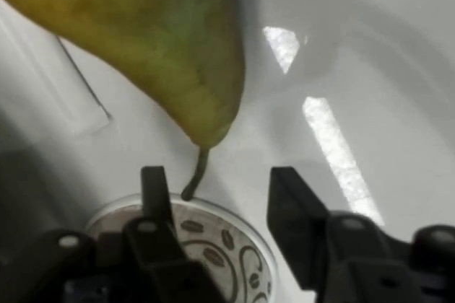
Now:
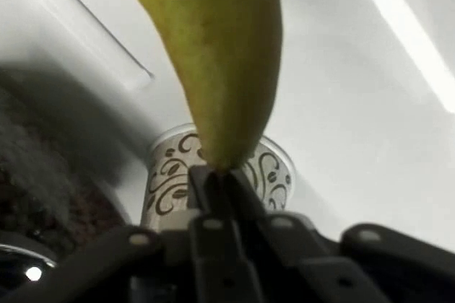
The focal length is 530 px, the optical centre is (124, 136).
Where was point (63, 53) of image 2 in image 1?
out of view
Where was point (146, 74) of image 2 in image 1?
[102, 114]
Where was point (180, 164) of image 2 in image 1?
hidden
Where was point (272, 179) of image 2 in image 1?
[254, 285]
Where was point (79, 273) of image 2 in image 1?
on the gripper
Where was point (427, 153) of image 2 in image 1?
out of view
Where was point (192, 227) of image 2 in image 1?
on the gripper
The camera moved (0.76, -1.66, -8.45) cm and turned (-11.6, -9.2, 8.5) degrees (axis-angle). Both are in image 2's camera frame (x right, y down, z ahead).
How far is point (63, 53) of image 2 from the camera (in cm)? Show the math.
Match in image 1: out of view, so can't triangulate
Depth ≈ 28.1 cm
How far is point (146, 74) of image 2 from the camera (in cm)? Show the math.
Match in image 1: (102, 114)
Lens distortion: small
Corrected for the turn = (102, 114) rotated by (11.6, 9.2, -8.5) degrees = (177, 1)
Shift in y = 1 − 74 = -73 px
Pixels from centre = 1 − 136 = -135 px
Depth = (focal length × move down − pixels from centre × move ahead) ÷ shift = (530 × (-1.66) − (-135) × (-8.45)) ÷ (-73) = (-879.8 − 1140.75) ÷ (-73) = -2020.55 ÷ (-73) = 27.7 cm
